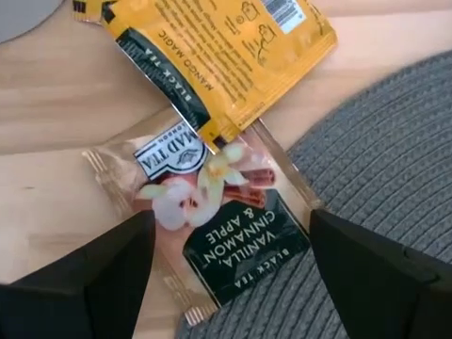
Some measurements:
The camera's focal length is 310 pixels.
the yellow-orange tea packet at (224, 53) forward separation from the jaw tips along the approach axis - 2.5 centimeters
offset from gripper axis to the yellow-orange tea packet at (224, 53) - left by 0.4 centimeters and up by 5.8 centimeters
